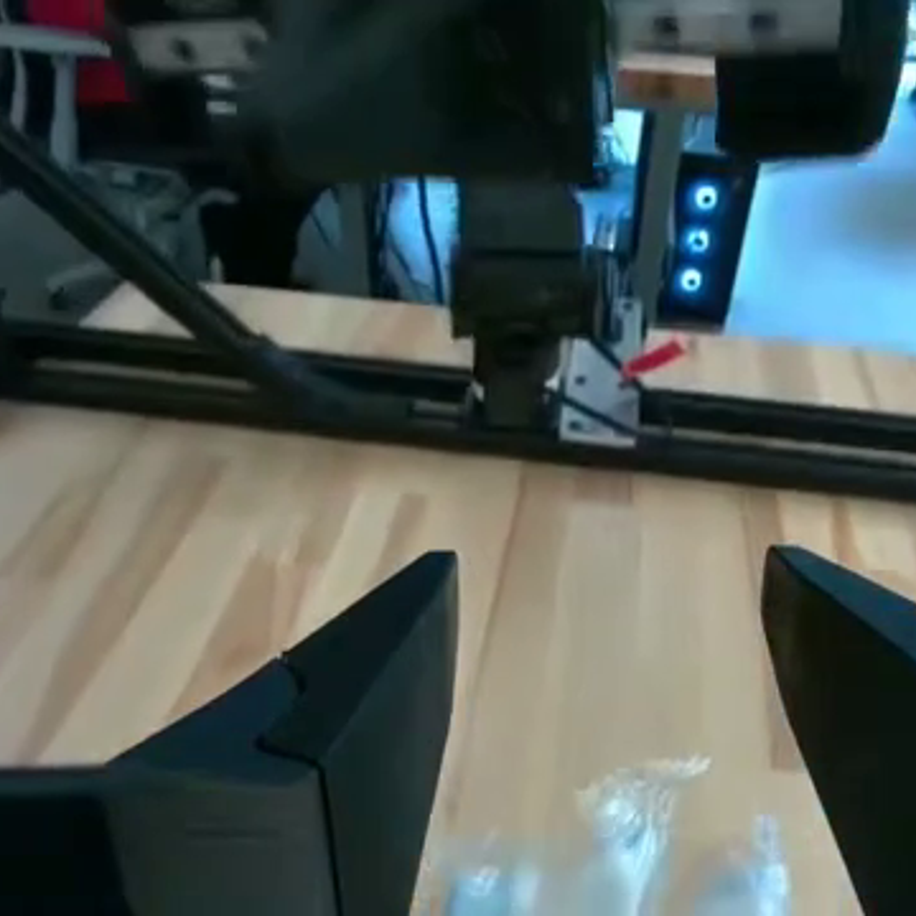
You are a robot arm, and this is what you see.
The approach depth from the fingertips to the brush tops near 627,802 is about 19 cm.
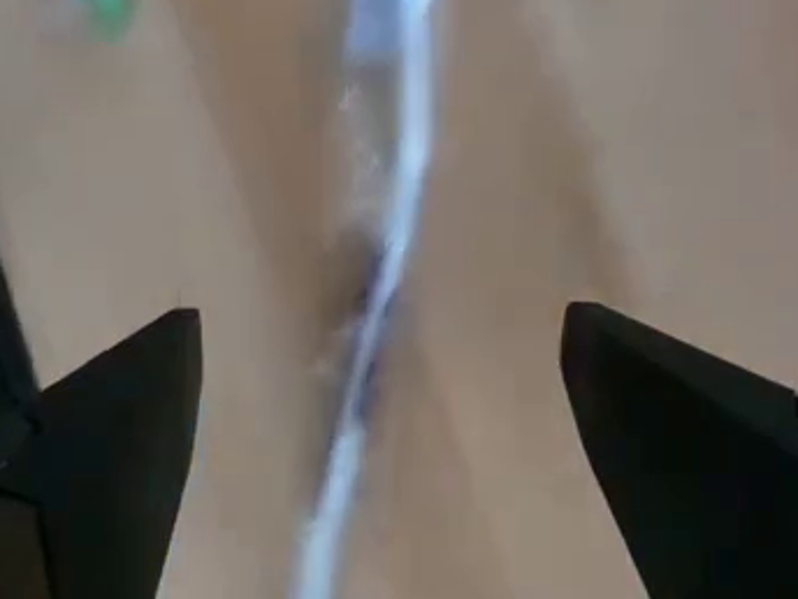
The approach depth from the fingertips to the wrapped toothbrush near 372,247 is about 6 cm.
